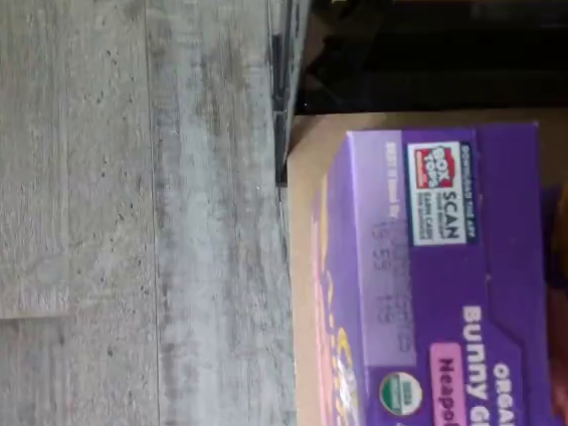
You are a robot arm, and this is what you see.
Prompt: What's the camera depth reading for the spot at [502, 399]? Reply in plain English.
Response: Roughly 14.2 cm from the viewpoint.

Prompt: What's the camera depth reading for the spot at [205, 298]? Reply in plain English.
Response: Roughly 41.4 cm from the viewpoint.

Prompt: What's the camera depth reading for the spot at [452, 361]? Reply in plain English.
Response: Roughly 14.3 cm from the viewpoint.

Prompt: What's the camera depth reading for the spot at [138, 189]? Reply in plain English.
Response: Roughly 41.9 cm from the viewpoint.

